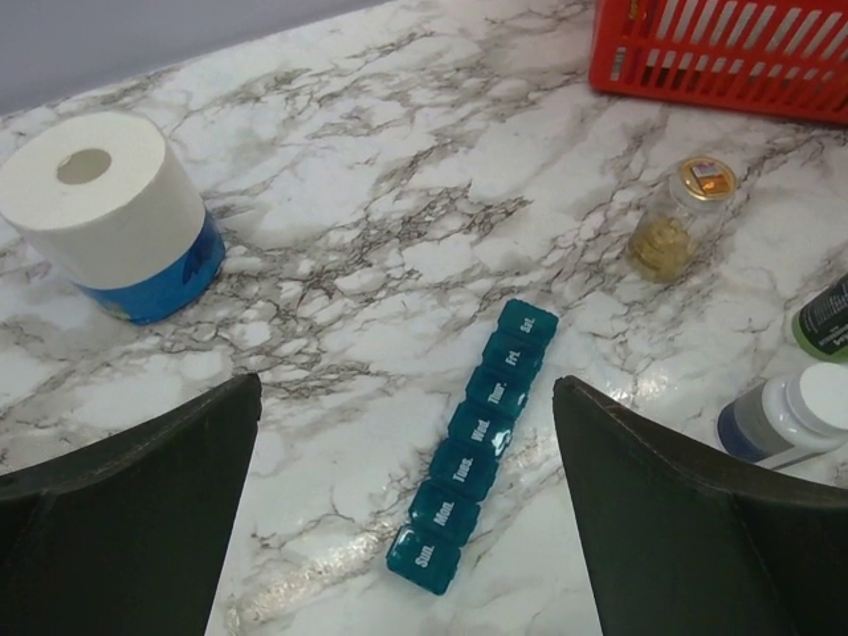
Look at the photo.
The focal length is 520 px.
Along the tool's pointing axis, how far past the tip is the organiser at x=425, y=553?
1.0 cm.
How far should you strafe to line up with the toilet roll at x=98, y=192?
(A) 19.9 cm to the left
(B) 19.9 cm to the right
A
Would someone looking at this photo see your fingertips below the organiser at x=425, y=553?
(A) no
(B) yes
A
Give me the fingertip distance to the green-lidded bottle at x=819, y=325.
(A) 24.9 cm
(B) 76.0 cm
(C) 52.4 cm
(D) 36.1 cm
D
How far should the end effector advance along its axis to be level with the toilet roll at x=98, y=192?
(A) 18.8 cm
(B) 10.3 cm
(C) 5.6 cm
A
